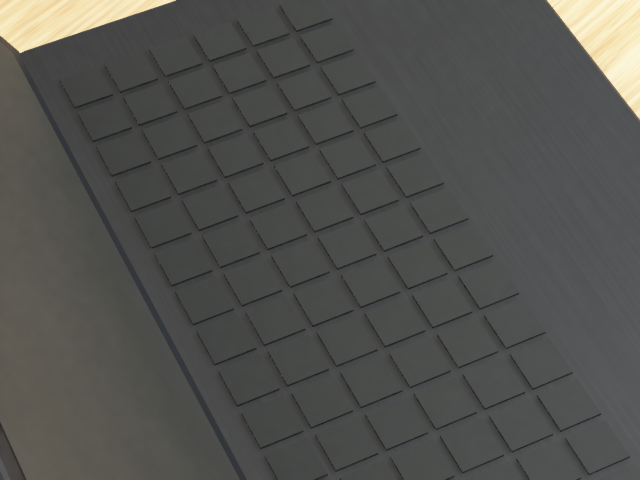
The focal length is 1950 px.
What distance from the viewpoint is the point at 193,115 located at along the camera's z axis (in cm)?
75.1

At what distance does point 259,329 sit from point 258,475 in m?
0.06

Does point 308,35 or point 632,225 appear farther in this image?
point 308,35

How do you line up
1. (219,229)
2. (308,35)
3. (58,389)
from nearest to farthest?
(58,389), (219,229), (308,35)

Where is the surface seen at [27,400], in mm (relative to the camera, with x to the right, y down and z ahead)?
(-76, 42, 506)

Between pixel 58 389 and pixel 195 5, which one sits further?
pixel 195 5

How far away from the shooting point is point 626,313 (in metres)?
0.70

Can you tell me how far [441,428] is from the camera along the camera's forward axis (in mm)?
666

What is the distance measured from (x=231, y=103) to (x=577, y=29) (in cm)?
15.0

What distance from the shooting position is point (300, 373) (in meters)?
0.68

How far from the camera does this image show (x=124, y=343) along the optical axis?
2.056 ft

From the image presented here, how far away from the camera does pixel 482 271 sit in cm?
70.6

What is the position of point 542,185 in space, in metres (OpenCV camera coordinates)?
(0.084, -0.020, 0.732)

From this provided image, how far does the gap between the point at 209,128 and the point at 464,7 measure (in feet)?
0.40

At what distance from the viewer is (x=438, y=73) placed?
0.77 metres

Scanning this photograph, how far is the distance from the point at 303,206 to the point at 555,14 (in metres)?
0.14

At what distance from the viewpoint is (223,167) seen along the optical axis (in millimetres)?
735

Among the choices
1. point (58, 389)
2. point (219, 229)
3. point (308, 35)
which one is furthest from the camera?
point (308, 35)

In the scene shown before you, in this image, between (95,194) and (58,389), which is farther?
(95,194)

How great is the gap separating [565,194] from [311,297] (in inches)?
4.20

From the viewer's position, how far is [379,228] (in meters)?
0.72

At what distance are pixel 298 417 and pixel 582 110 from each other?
0.18 m

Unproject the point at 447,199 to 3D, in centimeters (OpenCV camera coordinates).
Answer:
(4.7, -1.5, 72.7)
